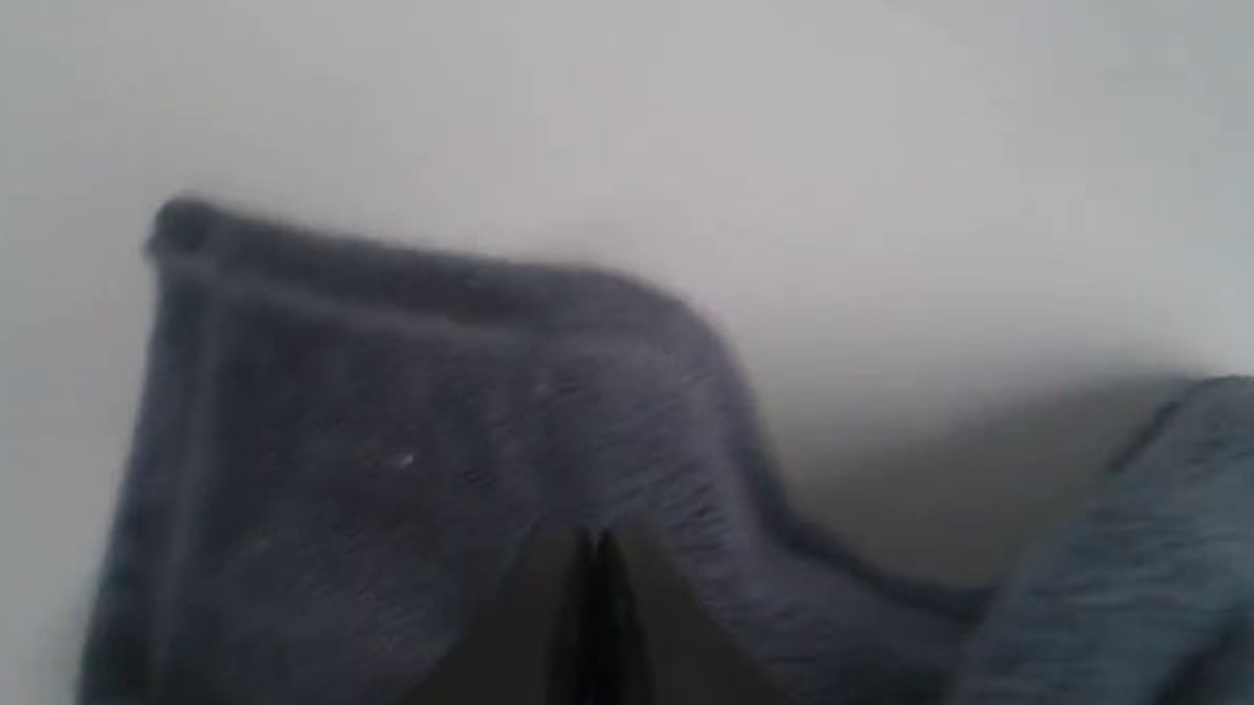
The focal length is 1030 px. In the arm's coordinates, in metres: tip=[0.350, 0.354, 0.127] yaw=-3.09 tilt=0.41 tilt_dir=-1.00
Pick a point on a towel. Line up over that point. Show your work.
Towel: pixel (362, 417)
Spot straight below the gripper: (691, 494)
Offset right in the picture ≈ -0.083 m
Offset up in the picture ≈ 0.017 m
Picture right, in the arm's axes = (cos(yaw), sin(yaw)) = (cos(-3.09), sin(-3.09)) = (-0.999, -0.052)
Picture up, in the arm's axes = (-sin(yaw), cos(yaw)) = (0.052, -0.999)
Move = offset right * picture right + offset up * picture up = -0.083 * (-0.999, -0.052) + 0.017 * (0.052, -0.999) = (0.084, -0.013) m
New position = tip + move = (0.350, 0.354) + (0.084, -0.013) = (0.434, 0.341) m
Length of the move = sqrt(0.084^2 + (-0.013)^2) = 0.085 m
Lined up to begin with (within 0.02 m)? 0.085 >= 0.02, so no
